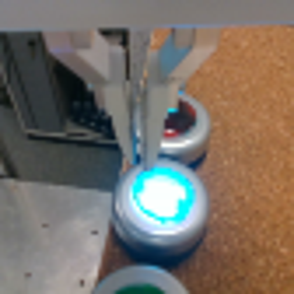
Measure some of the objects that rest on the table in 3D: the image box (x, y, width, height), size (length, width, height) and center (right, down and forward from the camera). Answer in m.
1. round silver button light: [112, 158, 98, 101], [0.063, 0.062, 0.045], [0.011, 0.048, 0.261] m

